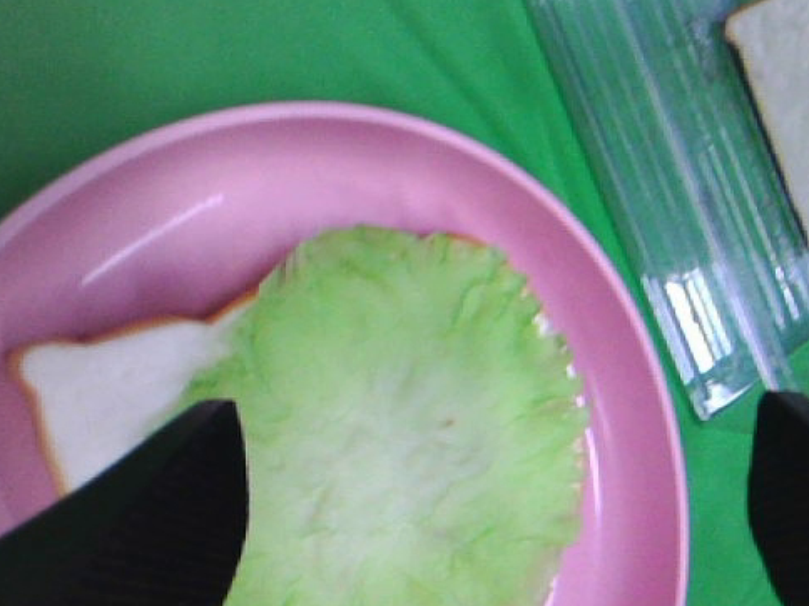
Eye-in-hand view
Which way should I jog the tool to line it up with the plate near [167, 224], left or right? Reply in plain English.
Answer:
It's left for the plate near [167, 224].
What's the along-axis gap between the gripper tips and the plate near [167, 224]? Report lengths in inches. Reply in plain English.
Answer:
Estimated 3.3 in.
